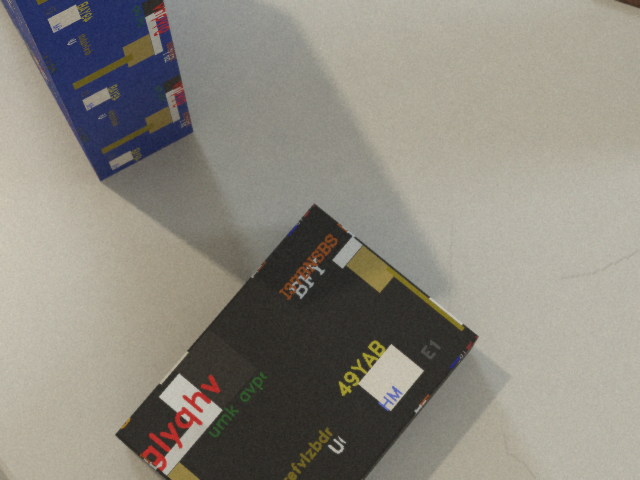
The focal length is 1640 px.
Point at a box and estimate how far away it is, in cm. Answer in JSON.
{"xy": [302, 368], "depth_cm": 47.8}
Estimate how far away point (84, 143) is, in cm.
47.6
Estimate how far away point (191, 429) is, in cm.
47.4
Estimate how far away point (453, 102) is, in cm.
52.4
